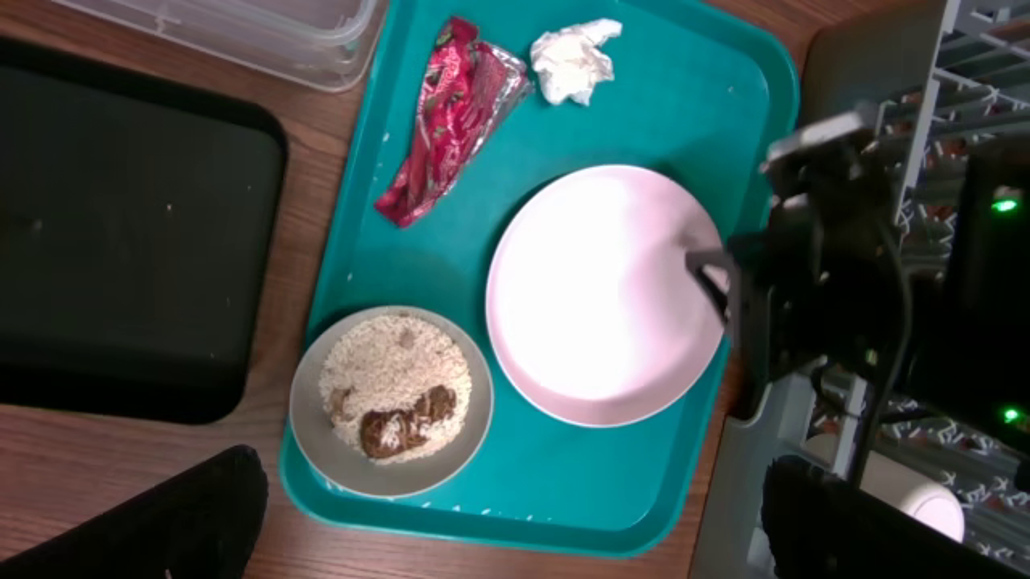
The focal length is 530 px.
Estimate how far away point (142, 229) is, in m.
0.311
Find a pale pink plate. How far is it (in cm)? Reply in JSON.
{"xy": [607, 296], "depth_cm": 38.6}
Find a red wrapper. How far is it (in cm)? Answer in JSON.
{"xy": [446, 119], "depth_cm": 32.9}
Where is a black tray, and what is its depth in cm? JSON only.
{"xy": [131, 242], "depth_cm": 31.1}
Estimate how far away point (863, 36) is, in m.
0.371
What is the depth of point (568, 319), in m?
0.380
